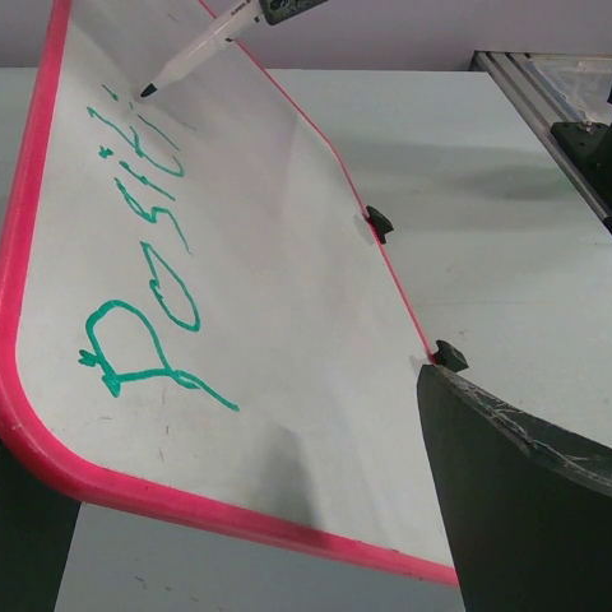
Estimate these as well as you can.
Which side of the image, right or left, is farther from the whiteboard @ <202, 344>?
right

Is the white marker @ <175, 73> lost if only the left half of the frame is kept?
no

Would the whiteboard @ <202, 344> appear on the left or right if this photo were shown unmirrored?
left

